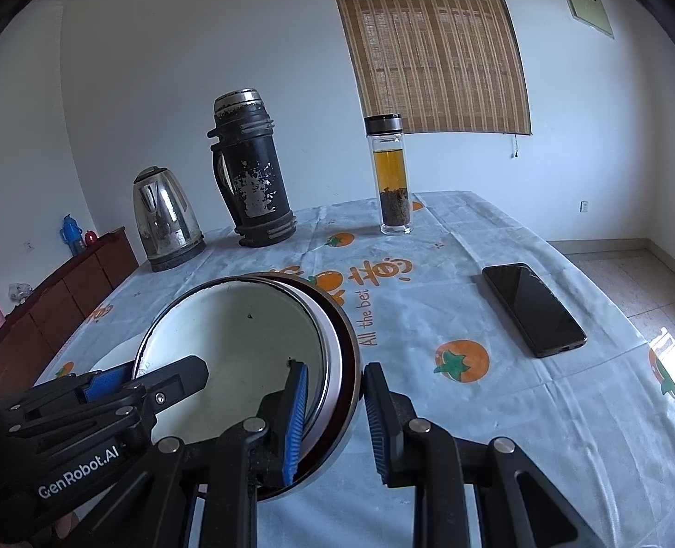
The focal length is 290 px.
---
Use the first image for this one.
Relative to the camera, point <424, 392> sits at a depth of 0.21 m.
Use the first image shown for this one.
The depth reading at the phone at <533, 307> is 0.26 m.
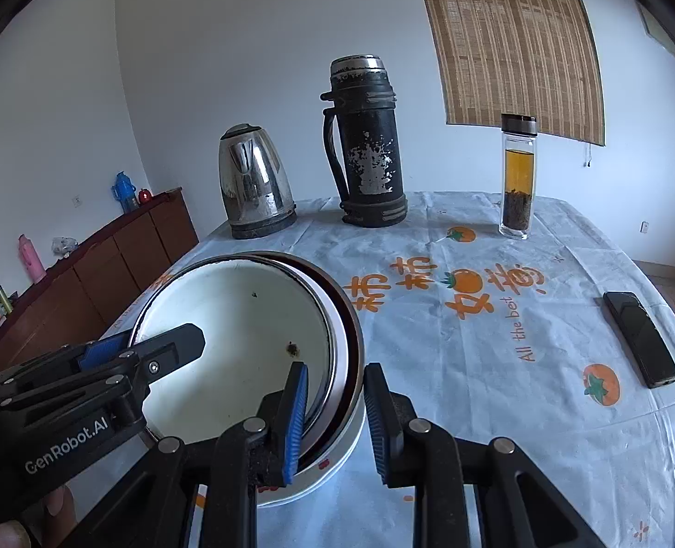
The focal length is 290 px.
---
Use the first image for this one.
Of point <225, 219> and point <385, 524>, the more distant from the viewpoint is point <225, 219>.
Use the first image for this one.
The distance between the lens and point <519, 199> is 1.69 m.
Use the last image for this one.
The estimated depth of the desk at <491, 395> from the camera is 0.20 m.
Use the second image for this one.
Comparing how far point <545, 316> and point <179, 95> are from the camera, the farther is point <179, 95>.
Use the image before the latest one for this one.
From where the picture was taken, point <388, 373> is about 0.24 m away.
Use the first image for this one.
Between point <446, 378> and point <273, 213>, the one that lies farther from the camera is point <273, 213>.
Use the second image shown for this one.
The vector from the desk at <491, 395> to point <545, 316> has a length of 0.14 m.
